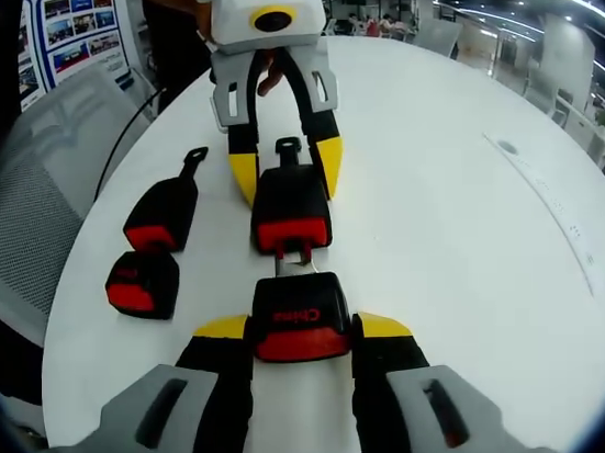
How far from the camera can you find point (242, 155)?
172 millimetres

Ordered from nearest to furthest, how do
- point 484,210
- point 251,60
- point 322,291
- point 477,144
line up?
point 322,291 < point 251,60 < point 484,210 < point 477,144

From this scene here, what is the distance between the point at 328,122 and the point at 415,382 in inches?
6.96

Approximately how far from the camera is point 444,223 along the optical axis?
0.17 m

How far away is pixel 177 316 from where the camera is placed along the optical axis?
13.6 centimetres

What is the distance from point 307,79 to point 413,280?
6.60 inches

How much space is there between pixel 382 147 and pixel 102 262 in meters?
0.34

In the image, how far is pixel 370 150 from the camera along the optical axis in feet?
0.82

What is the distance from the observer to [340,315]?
10.8 centimetres

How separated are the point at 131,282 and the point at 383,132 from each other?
0.32m

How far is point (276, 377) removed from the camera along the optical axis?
4.38 inches

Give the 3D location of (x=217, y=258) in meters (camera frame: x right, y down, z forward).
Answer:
(-0.064, 0.025, 0.167)

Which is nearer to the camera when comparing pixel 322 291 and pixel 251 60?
pixel 322 291

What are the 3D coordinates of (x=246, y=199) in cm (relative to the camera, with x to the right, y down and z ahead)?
(-4.7, -2.3, 18.9)

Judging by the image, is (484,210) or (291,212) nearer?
(291,212)

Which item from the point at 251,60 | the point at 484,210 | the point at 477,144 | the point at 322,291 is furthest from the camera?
the point at 477,144

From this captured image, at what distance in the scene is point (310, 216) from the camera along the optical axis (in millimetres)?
150

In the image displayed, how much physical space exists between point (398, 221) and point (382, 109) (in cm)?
24.8

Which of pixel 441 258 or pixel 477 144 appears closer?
pixel 441 258

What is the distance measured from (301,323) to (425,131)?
31.1 cm

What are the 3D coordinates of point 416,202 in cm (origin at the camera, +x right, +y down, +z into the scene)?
(10.3, -2.1, 19.1)

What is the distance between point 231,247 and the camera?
0.17m

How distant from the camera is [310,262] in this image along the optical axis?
0.16 m
